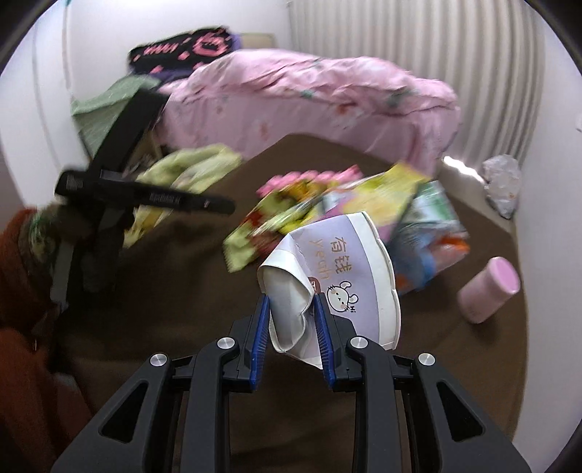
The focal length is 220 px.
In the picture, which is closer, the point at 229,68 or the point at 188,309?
the point at 188,309

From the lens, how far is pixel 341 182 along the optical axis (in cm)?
29.8

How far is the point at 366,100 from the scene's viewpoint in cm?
41.6

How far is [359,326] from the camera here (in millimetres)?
116

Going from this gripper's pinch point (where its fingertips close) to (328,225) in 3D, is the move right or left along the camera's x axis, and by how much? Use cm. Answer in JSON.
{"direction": "right", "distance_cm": 2.1}

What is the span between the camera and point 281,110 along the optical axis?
604 millimetres

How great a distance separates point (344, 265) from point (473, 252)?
28.4cm

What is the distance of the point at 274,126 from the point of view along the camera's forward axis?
66.1cm

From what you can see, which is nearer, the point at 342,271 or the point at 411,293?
the point at 342,271

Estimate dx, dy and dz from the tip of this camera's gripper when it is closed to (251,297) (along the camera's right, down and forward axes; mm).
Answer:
(-37, 11, 71)

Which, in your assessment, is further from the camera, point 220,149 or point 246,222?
point 220,149

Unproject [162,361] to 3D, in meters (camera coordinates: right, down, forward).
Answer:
(-0.045, 0.041, 0.061)

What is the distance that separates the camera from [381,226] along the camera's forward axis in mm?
179

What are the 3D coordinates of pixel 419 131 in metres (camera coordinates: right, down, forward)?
(0.304, -0.269, 0.424)

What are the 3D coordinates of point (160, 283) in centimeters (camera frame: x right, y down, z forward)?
(-13.4, 4.0, 20.0)

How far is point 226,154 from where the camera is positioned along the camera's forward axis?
1.343 feet

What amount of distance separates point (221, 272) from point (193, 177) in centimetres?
19.5

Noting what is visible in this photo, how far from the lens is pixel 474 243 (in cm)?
27.6

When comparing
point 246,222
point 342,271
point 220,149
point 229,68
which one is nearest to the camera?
point 342,271

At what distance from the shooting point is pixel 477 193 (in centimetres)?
129.3

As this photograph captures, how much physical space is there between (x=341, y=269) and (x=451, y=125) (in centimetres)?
127.7

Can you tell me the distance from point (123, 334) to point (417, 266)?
0.274 m

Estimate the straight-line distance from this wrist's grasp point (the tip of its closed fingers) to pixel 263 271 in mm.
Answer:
28

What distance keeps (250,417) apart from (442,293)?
0.769 ft

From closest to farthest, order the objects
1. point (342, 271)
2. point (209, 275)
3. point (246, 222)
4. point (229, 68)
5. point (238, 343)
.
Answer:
point (238, 343) < point (342, 271) < point (209, 275) < point (246, 222) < point (229, 68)

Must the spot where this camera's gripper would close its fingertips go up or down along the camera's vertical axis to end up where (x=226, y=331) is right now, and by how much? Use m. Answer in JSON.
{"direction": "down", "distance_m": 0.037}

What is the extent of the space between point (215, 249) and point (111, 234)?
0.113 metres
